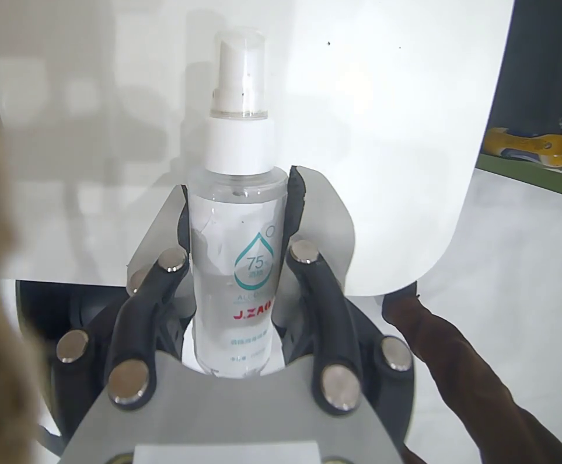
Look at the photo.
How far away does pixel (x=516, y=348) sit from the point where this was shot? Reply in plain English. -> The camera is 122.8cm from pixel (x=516, y=348).
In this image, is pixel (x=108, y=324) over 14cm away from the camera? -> no
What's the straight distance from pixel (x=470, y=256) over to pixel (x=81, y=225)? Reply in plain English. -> That's roughly 113.7cm.
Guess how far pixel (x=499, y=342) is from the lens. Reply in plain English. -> Depth: 119.9cm.
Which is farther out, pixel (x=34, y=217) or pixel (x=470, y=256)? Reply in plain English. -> I think pixel (x=470, y=256).
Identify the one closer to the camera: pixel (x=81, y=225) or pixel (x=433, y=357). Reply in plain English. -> The nearer one is pixel (x=81, y=225).
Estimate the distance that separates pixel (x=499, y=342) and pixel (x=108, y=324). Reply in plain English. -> Roughly 148.6cm in a straight line.
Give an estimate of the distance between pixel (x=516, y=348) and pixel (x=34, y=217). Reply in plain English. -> I get 159.6cm.
